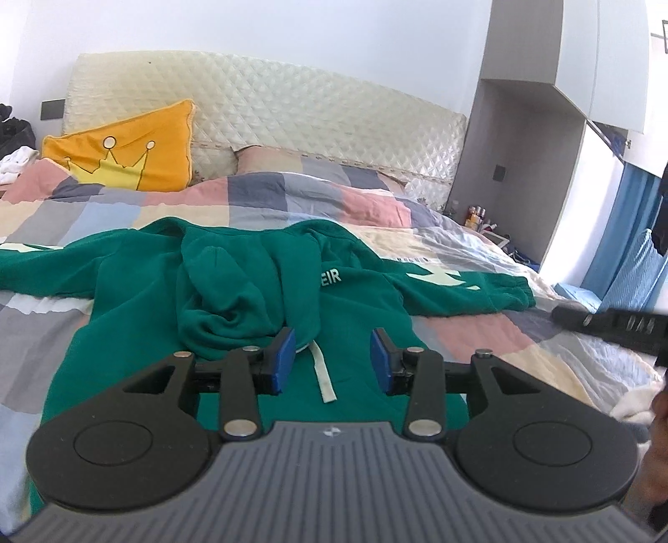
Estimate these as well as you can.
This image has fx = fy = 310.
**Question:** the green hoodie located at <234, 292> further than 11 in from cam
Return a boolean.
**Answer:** True

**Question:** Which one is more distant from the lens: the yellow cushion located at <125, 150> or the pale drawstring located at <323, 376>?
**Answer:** The yellow cushion.

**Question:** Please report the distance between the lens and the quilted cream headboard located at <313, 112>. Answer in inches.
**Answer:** Approximately 45.7 in.

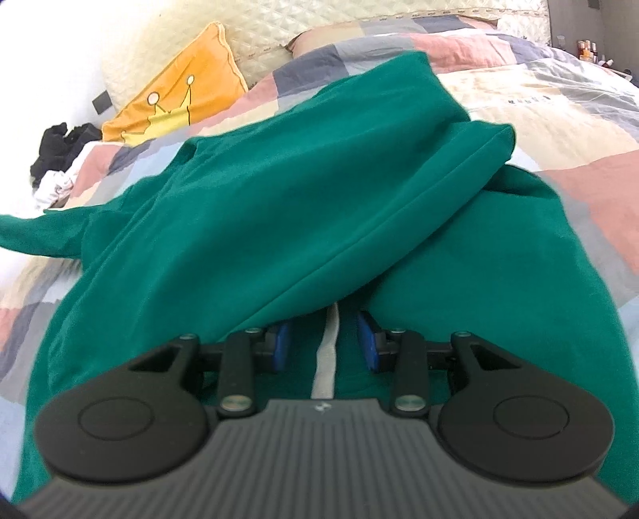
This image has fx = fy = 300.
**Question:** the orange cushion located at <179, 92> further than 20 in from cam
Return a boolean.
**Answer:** True

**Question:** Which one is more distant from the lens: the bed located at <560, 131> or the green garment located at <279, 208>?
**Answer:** The bed.

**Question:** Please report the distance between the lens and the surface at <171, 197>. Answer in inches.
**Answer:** Approximately 7.1 in.

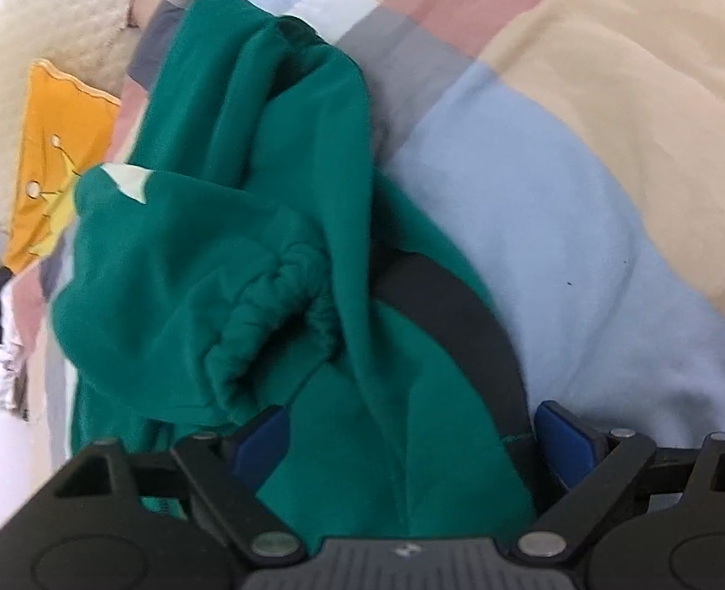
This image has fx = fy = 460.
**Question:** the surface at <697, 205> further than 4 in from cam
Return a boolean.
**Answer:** True

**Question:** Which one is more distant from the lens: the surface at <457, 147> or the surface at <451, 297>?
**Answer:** The surface at <457, 147>.

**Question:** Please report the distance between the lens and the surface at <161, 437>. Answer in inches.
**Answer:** Approximately 12.9 in.

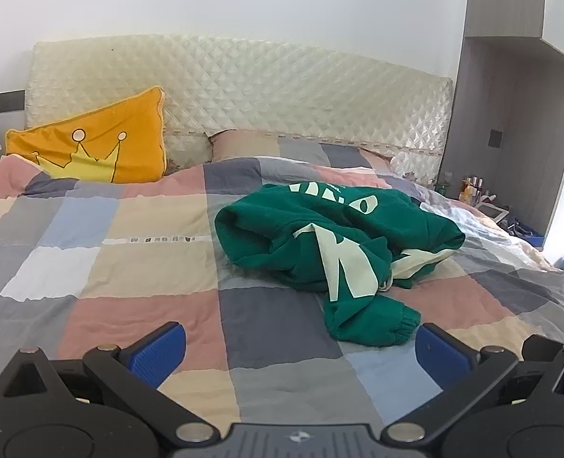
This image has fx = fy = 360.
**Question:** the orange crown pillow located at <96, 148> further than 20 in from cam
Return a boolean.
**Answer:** True

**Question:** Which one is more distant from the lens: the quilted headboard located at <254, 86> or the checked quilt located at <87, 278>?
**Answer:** The quilted headboard.

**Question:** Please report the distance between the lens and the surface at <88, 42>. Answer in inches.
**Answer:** Approximately 44.1 in.

